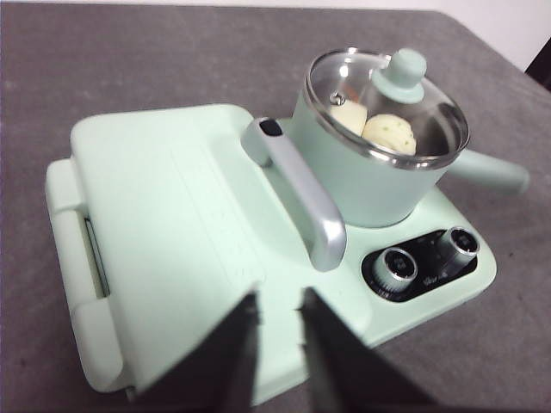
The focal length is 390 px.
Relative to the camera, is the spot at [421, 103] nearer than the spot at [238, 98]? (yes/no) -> yes
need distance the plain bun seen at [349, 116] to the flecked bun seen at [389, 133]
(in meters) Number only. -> 0.042
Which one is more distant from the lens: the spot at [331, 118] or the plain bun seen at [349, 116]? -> plain bun seen at [349, 116]
